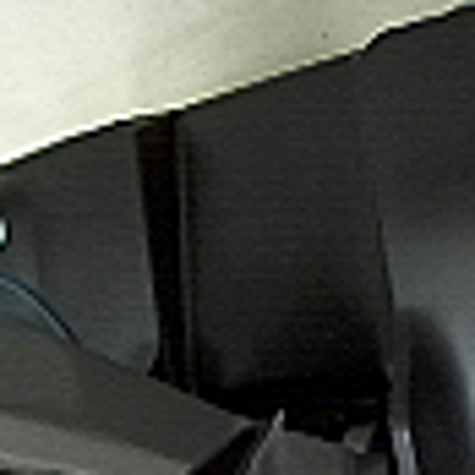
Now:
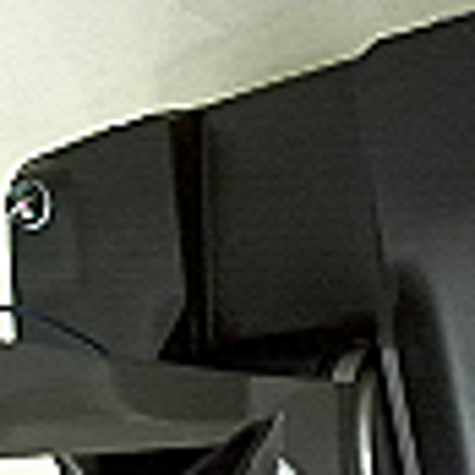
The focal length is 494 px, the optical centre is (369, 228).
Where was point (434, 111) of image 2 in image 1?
[454, 123]
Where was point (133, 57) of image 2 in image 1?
[110, 45]
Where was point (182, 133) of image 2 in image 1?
[154, 141]
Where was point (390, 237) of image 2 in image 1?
[400, 279]
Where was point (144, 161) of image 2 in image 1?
[109, 176]
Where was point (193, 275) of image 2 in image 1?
[169, 311]
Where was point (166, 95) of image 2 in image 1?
[145, 89]
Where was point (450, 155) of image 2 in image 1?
out of view
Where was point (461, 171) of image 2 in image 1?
out of view
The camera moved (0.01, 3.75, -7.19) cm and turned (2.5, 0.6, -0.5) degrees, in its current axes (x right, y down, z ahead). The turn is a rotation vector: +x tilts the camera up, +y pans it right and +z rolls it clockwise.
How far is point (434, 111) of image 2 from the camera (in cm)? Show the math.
Match in image 1: (454, 123)
Lens distortion: small
With the camera's turn undone = (454, 123) rotated by (-2.5, -0.6, 0.5) degrees = (449, 146)
Parallax in y = 146 − 111 = 35 px
Pixels from centre = 146 − 228 = -82 px
Depth = (focal length × move down − pixels from centre × move ahead) ÷ parallax = (494 × 3.75 − (-82) × (-7.19)) ÷ 35 = (1852.5 − 589.58) ÷ 35 = 1262.92 ÷ 35 = 36.1 cm
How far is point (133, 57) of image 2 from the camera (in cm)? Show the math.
Match in image 1: (110, 45)
Lens distortion: small
With the camera's turn undone = (110, 45) rotated by (-2.5, -0.6, 0.5) degrees = (109, 66)
Parallax in x = 109 − 133 = -24 px
Pixels from centre = 109 − 369 = -260 px
Depth = (focal length × move right − pixels from centre × move ahead) ÷ parallax = (494 × 0.01 − (-260) × (-7.19)) ÷ (-24) = (4.94 − 1869.4) ÷ (-24) = -1864.46 ÷ (-24) = 77.7 cm
